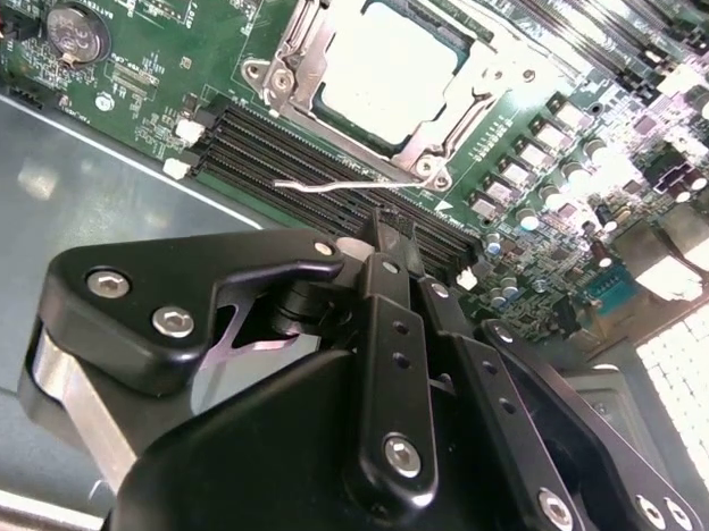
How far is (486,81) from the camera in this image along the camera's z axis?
0.171 meters

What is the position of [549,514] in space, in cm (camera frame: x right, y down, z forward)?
(2.8, 3.6, 6.5)

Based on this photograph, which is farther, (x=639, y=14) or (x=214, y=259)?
(x=639, y=14)

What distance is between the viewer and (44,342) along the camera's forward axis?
7.3 cm

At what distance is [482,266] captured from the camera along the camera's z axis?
8.43 inches

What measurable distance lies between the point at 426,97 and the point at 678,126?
0.343 feet

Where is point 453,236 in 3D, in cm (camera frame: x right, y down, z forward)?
(4.9, -1.4, 22.3)

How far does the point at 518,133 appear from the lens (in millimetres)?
189

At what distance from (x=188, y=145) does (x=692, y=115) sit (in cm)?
20.8

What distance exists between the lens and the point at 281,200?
0.718 feet

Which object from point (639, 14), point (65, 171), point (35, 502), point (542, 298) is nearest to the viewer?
point (35, 502)

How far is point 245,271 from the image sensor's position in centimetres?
9.5

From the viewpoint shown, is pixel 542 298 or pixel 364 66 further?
pixel 542 298

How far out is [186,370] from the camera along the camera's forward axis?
7.1 centimetres

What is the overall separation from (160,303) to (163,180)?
153mm

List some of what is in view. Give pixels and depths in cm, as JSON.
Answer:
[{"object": "lowered cover", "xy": [294, 72], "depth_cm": 17.5}, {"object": "thin lever", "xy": [330, 187], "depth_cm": 20.9}, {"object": "cpu", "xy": [381, 74], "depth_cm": 17.0}]

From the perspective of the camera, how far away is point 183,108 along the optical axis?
0.194 m

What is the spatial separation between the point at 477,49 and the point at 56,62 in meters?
0.173
